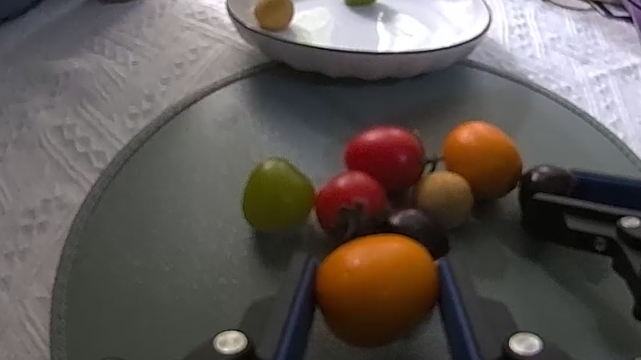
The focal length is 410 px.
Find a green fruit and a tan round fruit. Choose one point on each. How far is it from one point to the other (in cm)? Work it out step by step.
Green fruit: at (276, 196), depth: about 14.5 cm
Tan round fruit: at (446, 199), depth: about 15.8 cm
Difference across the image: about 6.4 cm
Depth difference = 15.8 - 14.5 = 1.3 cm
Distance = sqrt(difference across the image^2 + depth difference^2) = sqrt(6.4^2 + 1.3^2) = 6.5 cm
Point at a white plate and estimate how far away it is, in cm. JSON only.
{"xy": [445, 49], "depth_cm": 20.7}
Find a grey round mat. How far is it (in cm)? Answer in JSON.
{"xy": [145, 269], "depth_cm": 14.0}
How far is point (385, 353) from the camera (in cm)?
13.2
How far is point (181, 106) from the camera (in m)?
0.20
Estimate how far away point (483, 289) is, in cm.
15.3
